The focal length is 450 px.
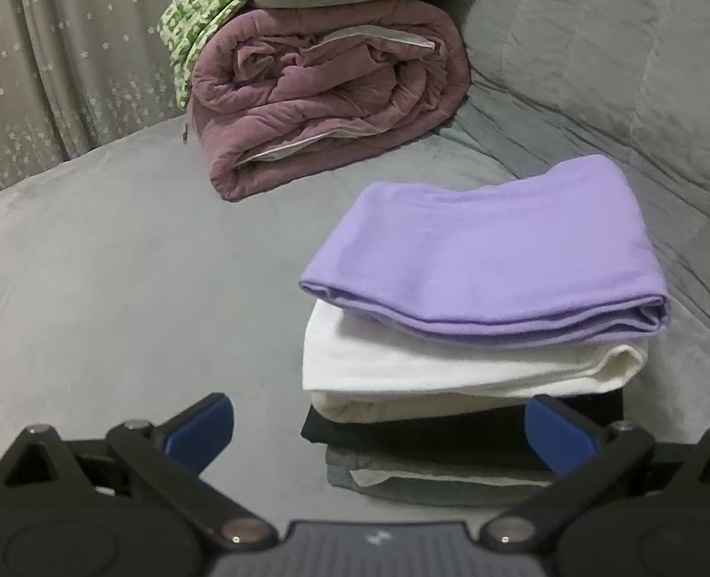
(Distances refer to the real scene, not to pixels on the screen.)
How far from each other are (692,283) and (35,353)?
839 mm

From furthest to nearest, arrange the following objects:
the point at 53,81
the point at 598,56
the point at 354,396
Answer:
the point at 53,81
the point at 598,56
the point at 354,396

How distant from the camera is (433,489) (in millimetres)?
319

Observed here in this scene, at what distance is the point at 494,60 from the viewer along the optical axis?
69.7 centimetres

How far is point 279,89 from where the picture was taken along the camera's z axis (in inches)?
28.03

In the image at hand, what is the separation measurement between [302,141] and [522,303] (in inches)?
24.79

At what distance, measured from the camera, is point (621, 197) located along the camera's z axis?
226 mm

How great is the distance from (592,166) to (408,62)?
597 mm

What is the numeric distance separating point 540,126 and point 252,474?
25.03 inches

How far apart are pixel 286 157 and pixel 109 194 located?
1.462 feet

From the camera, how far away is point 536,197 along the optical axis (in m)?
0.263

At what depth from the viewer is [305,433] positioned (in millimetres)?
299

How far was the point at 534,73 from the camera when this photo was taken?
2.032 ft

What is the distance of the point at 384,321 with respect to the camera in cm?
21.8

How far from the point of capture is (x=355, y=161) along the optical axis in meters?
0.795

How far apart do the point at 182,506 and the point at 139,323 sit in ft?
1.769

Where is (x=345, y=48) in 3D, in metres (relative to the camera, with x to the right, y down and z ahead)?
(-0.020, -0.409, 0.703)

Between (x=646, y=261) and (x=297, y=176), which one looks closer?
(x=646, y=261)

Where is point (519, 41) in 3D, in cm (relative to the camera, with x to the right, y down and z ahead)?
(26.4, -40.5, 62.9)

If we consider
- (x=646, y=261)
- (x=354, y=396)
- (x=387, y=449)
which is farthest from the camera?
(x=387, y=449)

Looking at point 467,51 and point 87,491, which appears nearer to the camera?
point 87,491

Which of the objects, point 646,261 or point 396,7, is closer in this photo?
point 646,261

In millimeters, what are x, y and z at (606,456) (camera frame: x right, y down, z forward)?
(49, 33, 76)
